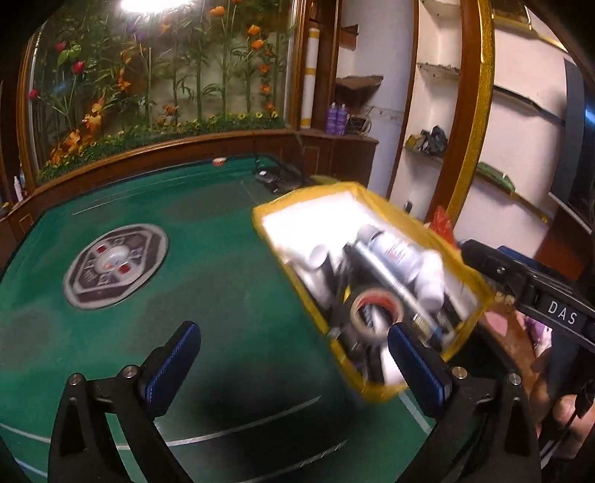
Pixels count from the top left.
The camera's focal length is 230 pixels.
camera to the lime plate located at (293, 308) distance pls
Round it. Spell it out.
No lime plate in this image
which is nearer, the green felt table located at (186, 297) or point (365, 333)
Point (365, 333)
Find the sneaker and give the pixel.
Not in this picture
